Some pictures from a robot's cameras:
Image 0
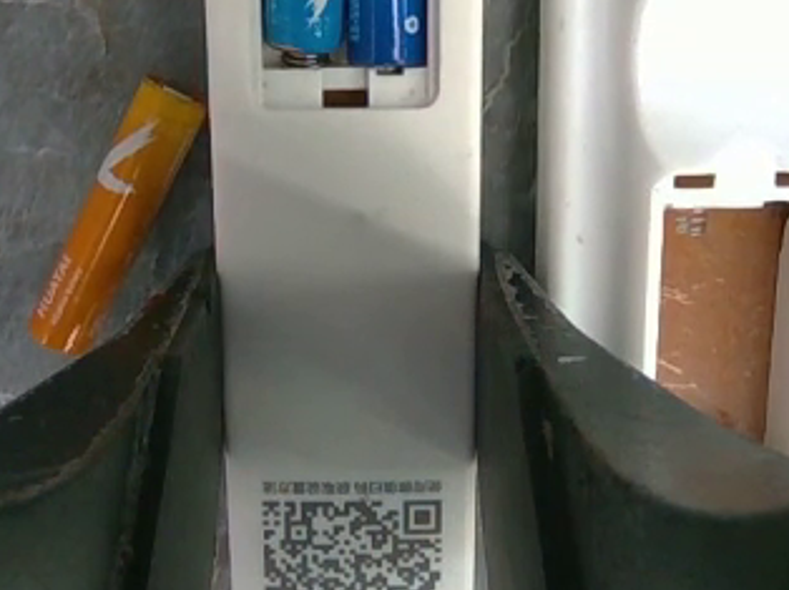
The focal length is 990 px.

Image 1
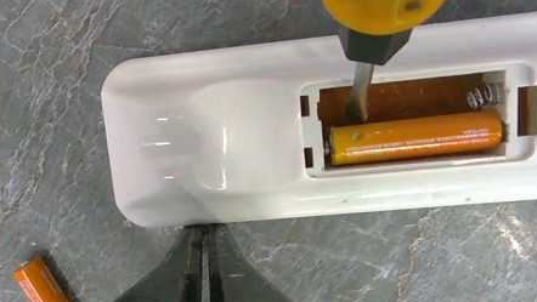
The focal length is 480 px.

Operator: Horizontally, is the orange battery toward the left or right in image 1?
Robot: Right.
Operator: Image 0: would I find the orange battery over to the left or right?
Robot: Left.
